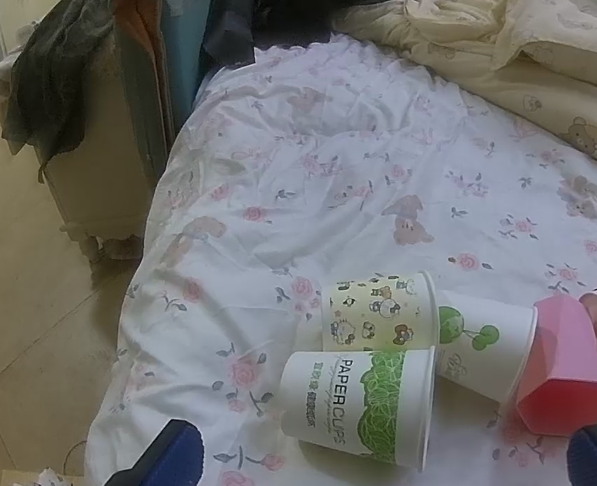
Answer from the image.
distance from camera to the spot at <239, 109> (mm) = 540
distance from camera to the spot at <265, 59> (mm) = 671
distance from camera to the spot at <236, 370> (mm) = 274
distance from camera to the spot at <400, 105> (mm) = 582
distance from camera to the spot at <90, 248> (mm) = 1033
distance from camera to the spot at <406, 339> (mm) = 247
